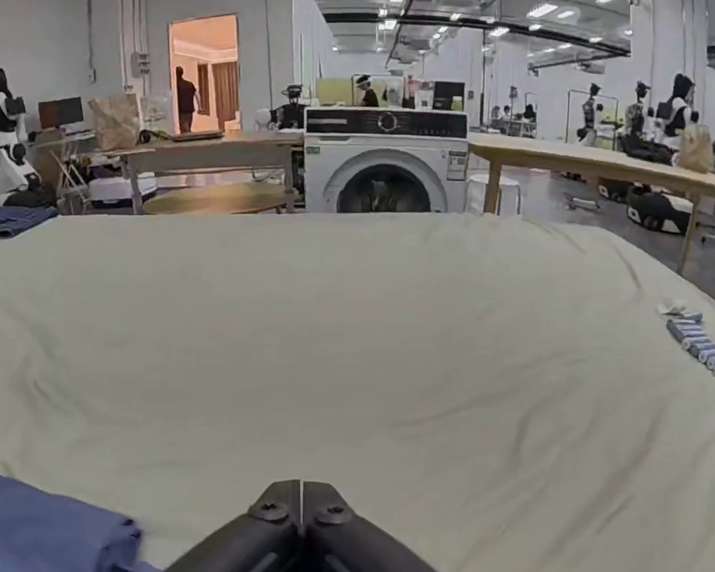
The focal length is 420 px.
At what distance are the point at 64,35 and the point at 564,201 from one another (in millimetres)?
6902

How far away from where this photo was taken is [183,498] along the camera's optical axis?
281 mm

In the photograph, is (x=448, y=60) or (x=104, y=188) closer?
(x=104, y=188)

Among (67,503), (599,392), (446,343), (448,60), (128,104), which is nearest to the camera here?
(67,503)

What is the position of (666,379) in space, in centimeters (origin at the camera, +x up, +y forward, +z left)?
(-11.3, 44.7, -40.2)

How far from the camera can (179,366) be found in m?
0.44

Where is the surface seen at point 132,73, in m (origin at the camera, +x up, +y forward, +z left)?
(3.198, 5.122, 3.213)

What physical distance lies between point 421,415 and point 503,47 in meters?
8.39

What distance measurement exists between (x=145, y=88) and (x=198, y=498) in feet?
22.47

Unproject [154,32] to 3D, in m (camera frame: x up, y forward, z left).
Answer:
(3.973, 5.230, 2.978)

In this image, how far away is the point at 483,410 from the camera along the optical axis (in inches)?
15.83

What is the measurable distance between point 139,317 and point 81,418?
22.1 cm

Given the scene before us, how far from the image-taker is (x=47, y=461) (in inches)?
11.14

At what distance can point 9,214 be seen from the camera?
3.199ft

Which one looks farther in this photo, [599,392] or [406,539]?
[599,392]

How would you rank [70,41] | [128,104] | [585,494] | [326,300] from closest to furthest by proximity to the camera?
1. [585,494]
2. [326,300]
3. [128,104]
4. [70,41]

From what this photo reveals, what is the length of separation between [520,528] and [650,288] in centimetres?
65.4

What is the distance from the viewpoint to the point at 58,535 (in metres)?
0.22

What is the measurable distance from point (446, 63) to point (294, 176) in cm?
685.6

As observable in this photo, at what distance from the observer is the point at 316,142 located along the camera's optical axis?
4.699ft

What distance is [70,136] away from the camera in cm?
390.3

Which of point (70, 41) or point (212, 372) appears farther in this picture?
point (70, 41)

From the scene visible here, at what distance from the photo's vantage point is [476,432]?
0.37 meters
